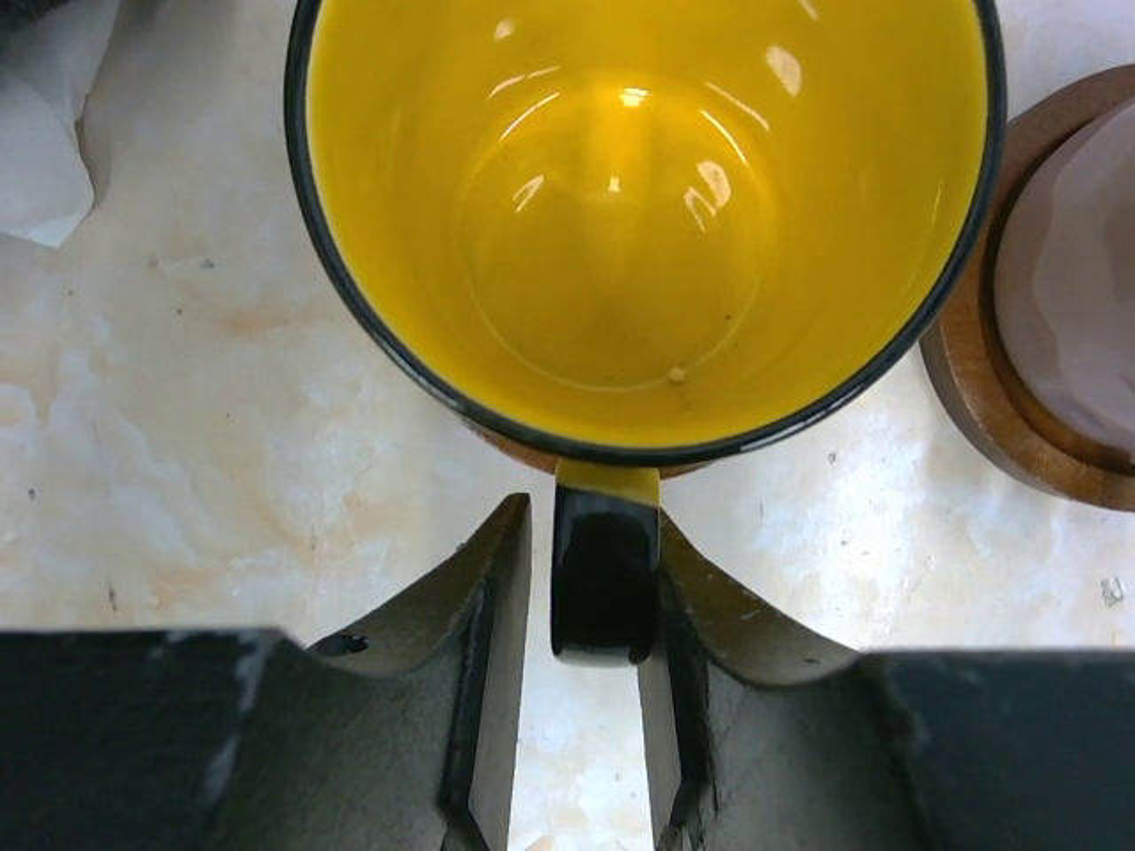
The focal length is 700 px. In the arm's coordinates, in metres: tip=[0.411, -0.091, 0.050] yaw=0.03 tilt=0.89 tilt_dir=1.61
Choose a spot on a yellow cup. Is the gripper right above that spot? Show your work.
Yellow cup: at (644, 231)
Where the gripper would land: (581, 515)
Error right in the picture ≈ 0.014 m
Error up in the picture ≈ 0.063 m
Picture right, in the arm's axes = (cos(yaw), sin(yaw)) = (cos(0.03), sin(0.03)) = (1.000, 0.030)
Picture up, in the arm's axes = (-sin(yaw), cos(yaw)) = (-0.030, 1.000)
Move = error right × picture right + error up × picture up = 0.014 × (1.000, 0.030) + 0.063 × (-0.030, 1.000) = (0.012, 0.063) m
Target = tip + move = (0.411, -0.091) + (0.012, 0.063) = (0.423, -0.028) m
Length of the move = √(0.012² + 0.063²) = 0.064 m
Lined up (within 0.02 m)? 0.064 ≥ 0.02, so no
